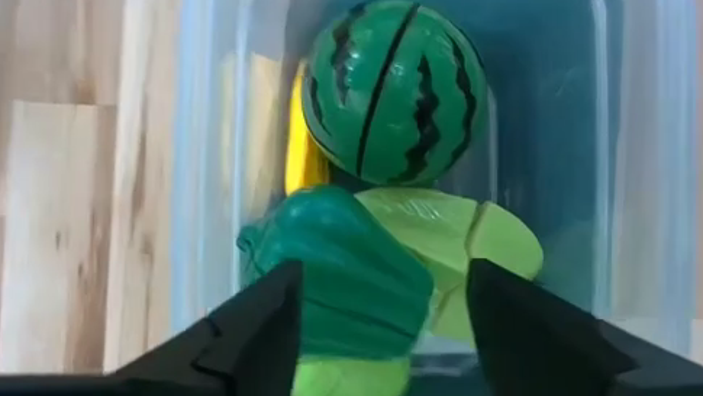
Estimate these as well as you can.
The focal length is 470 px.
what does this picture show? a clear plastic bin on a wooden surface holding toy produce, including a striped watermelon and some green pieces, with dark gripper fingers reaching in from the bottom.
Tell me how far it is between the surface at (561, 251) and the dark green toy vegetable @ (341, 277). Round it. ~0.09m.
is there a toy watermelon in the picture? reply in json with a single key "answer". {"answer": "yes"}
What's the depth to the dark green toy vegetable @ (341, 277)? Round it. ~0.12m.
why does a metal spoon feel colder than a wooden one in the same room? metal conducts heat away from your hand faster than wood does.
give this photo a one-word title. produce
